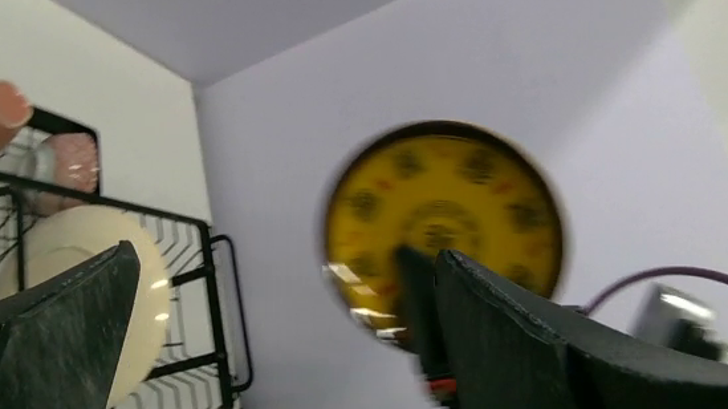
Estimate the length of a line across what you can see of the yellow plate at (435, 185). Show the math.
Actual size ≈ 13.9 cm
Edge pixels: (325, 262), (549, 187)
Size in the image = √((549 - 325)² + (262 - 187)²) = 236 px
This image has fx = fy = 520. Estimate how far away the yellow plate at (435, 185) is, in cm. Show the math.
Depth = focal length · actual size / size in the image = 520 · 13.9 / 236 = 30.6 cm
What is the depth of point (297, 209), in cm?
104.5
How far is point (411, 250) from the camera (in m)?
0.322
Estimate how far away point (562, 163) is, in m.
0.851
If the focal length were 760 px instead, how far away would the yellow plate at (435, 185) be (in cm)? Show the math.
Depth = focal length · actual size / size in the image = 760 · 13.9 / 236 = 44.8 cm
